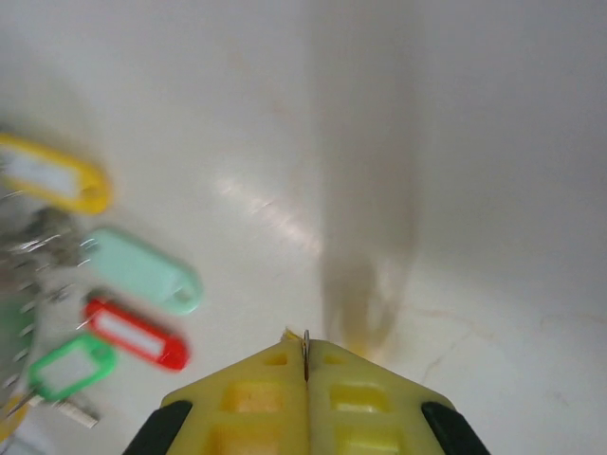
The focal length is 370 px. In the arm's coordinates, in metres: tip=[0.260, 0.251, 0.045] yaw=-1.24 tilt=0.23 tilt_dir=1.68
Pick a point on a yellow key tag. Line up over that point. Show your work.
Yellow key tag: pixel (36, 170)
Going straight down, the gripper lands at: (329, 289)
Gap right in the image ≈ -0.106 m
Gap up in the image ≈ 0.034 m
Image right, in the arm's axes = (cos(yaw), sin(yaw)) = (cos(-1.24), sin(-1.24)) = (0.325, -0.946)
Image up, in the arm's axes = (-sin(yaw), cos(yaw)) = (0.946, 0.325)
Move = gap right × image right + gap up × image up = -0.106 × (0.325, -0.946) + 0.034 × (0.946, 0.325) = (-0.002, 0.111) m
Target = tip + move = (0.260, 0.251) + (-0.002, 0.111) = (0.258, 0.362) m
Distance to move = √((-0.002)² + 0.111²) = 0.111 m
Lined up before the move (within 0.02 m)? 0.111 ≥ 0.02, so no
